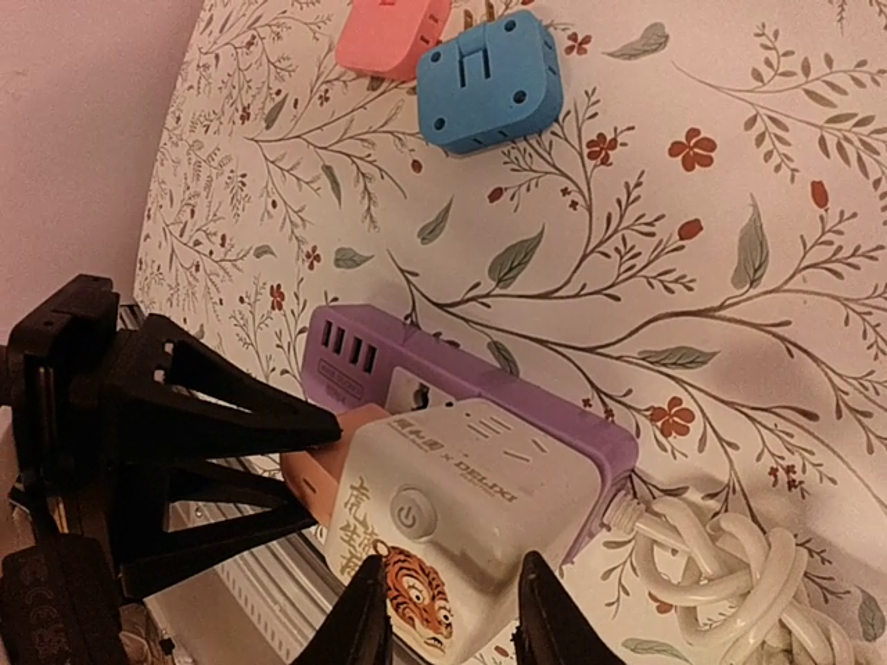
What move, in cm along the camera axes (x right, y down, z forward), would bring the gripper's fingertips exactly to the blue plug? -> (1.6, -15.3, 8.4)
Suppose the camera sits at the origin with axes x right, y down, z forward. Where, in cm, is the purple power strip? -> (-4.0, 0.8, 20.8)
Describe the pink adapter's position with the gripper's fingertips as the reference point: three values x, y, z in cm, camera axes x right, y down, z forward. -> (-3.2, -20.7, 11.9)
